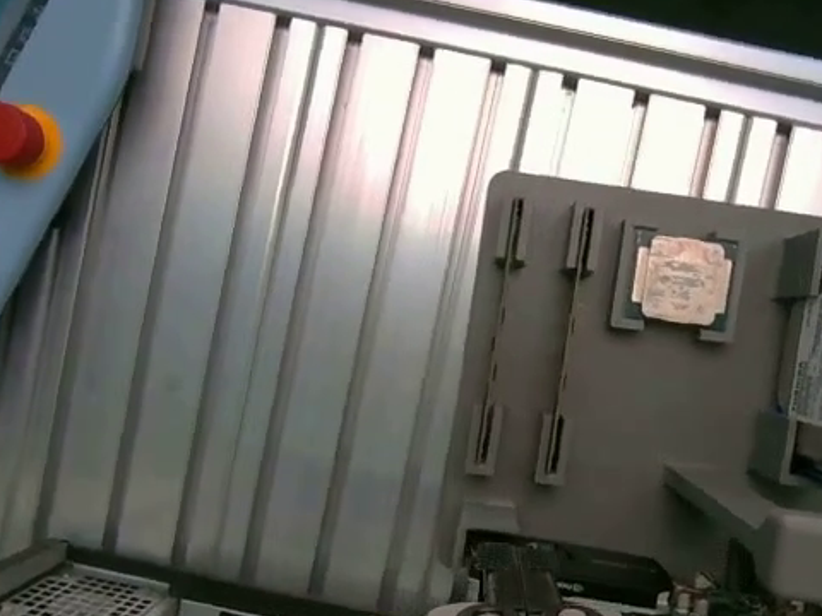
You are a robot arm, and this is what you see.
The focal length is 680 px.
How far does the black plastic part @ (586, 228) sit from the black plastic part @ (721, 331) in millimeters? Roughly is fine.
90 millimetres
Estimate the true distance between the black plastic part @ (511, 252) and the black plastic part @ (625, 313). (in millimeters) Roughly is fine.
68 millimetres
